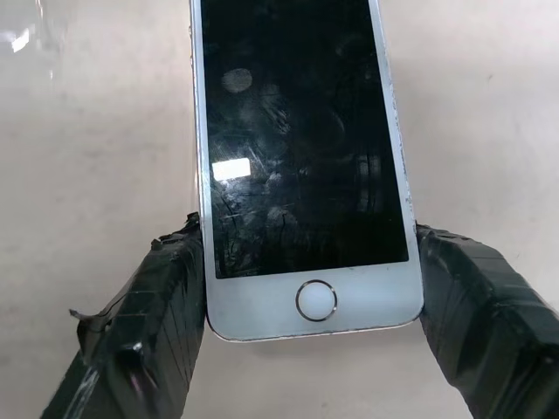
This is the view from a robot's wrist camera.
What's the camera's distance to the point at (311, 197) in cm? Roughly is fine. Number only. 9
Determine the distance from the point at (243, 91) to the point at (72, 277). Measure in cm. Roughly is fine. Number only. 8
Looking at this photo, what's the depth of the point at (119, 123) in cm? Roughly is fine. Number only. 13
